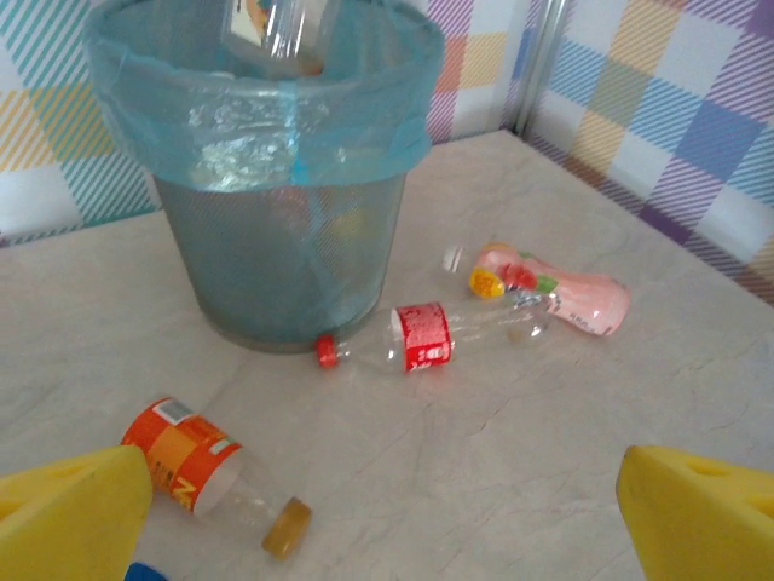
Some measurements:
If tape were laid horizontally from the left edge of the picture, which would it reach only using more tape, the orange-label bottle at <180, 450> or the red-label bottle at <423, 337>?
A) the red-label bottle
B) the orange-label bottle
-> A) the red-label bottle
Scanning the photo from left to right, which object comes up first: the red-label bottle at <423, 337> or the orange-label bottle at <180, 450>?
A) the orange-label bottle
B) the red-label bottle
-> A) the orange-label bottle
